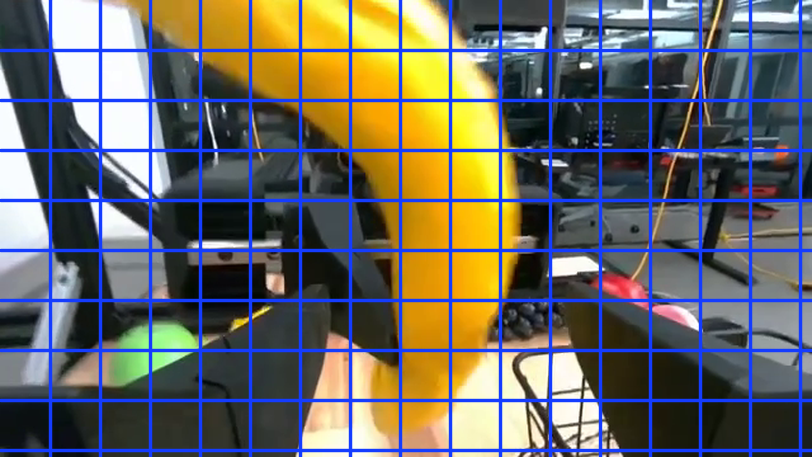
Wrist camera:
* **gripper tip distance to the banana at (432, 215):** 0.025 metres
